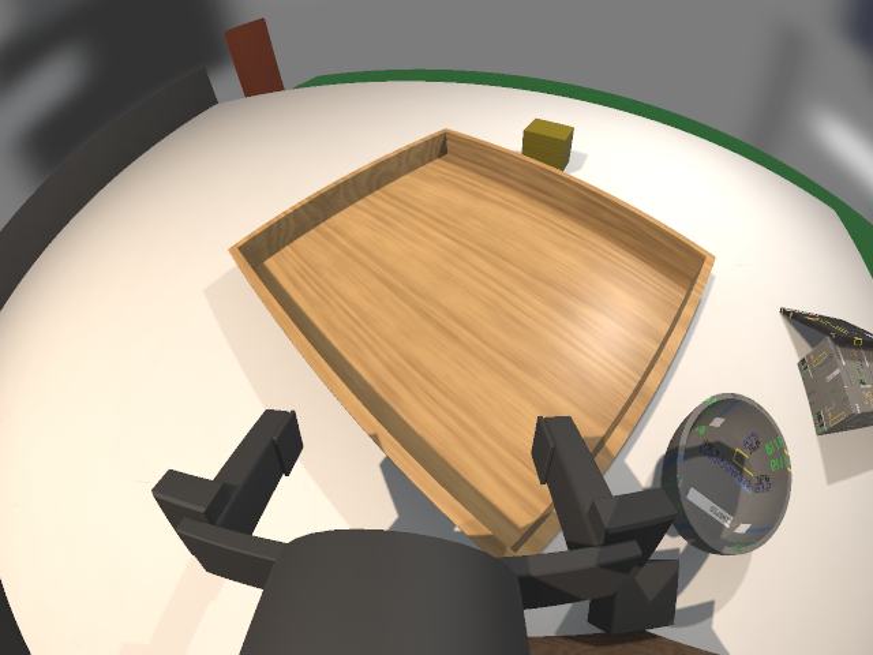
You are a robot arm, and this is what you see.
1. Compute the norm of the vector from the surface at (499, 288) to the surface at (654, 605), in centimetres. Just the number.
21.8
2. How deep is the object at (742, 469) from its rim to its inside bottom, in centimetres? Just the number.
2.8
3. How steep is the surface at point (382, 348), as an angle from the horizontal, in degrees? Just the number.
0
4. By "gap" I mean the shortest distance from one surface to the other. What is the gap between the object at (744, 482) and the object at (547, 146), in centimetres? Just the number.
27.2
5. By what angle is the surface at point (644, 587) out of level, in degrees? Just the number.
0
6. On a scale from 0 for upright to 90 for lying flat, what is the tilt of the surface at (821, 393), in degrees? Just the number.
0
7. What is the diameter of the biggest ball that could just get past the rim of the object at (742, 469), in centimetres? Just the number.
8.5
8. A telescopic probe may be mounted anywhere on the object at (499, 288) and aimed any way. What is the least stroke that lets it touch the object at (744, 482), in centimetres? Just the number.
2.4
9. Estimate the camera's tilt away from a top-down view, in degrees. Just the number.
35
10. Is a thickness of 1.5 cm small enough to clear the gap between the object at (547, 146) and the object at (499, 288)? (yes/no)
yes
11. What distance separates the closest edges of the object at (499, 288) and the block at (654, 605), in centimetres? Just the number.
3.4
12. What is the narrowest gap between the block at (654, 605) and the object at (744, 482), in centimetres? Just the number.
1.5
